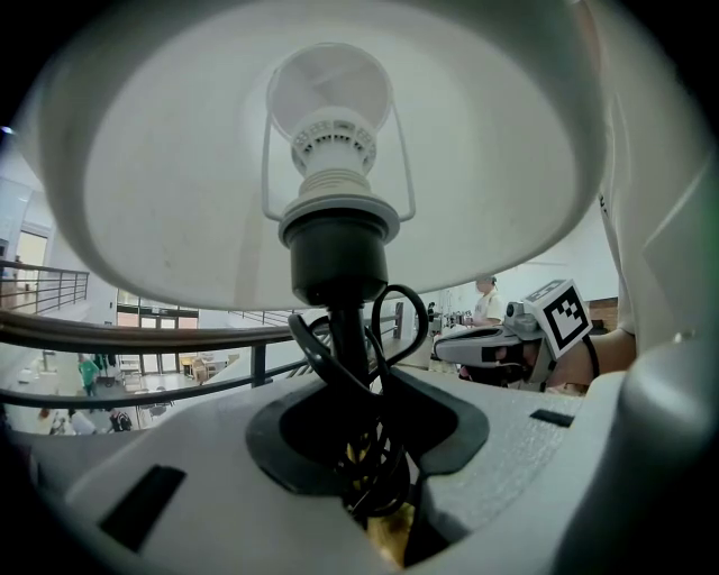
The distance from the camera to the point at [285, 328] is 84.8 centimetres.
